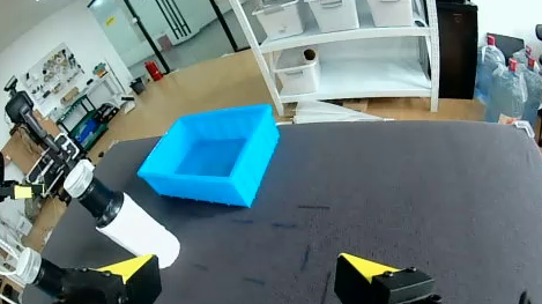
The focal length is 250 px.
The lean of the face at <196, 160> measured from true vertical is 86 degrees.
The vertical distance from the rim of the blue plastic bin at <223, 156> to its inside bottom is 68 mm.
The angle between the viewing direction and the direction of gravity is 51 degrees.
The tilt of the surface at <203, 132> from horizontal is 82 degrees.
